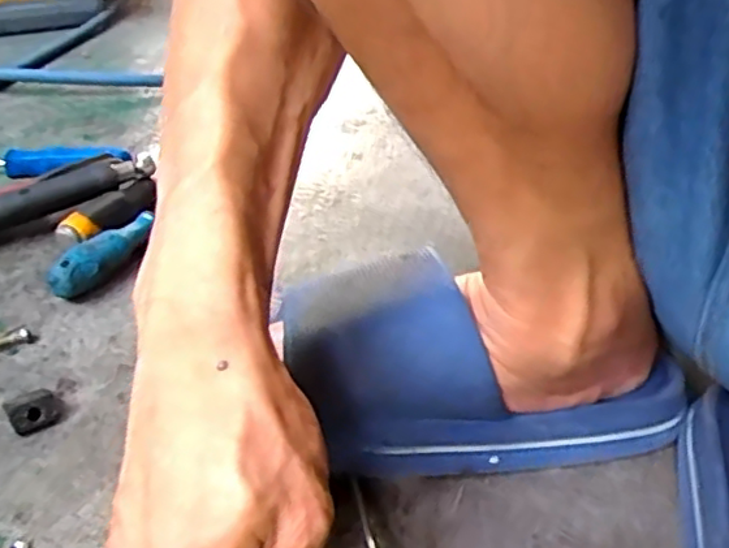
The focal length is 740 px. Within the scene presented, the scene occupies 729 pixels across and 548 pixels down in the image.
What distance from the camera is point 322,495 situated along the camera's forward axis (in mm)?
249

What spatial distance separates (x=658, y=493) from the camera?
1.258ft

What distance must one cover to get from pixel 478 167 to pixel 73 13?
837mm

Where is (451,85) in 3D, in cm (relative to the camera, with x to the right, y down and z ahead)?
(3.0, -6.5, 24.8)

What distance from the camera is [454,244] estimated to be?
57.4 centimetres

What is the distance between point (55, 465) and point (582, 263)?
274 mm

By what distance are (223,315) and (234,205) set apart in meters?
0.040

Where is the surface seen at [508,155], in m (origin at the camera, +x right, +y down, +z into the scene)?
(0.054, -0.045, 0.274)

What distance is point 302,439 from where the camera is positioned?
251 mm

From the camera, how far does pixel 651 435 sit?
400 millimetres

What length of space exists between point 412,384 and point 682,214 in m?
0.141

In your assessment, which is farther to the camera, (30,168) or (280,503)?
(30,168)

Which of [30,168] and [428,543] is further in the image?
[30,168]

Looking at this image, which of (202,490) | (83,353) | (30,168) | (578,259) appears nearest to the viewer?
(202,490)

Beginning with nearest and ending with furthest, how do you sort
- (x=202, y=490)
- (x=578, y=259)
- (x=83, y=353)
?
(x=202, y=490)
(x=578, y=259)
(x=83, y=353)

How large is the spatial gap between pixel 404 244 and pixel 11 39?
1.993ft

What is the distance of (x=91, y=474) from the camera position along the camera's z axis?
0.369 metres

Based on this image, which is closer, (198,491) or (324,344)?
(198,491)

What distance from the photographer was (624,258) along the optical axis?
0.341 m

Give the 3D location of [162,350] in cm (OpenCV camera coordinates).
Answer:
(-6.8, 2.6, 25.0)

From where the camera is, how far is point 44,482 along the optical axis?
36.4cm

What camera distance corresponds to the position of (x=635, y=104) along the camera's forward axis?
0.782 ft

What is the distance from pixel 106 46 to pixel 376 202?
512 millimetres
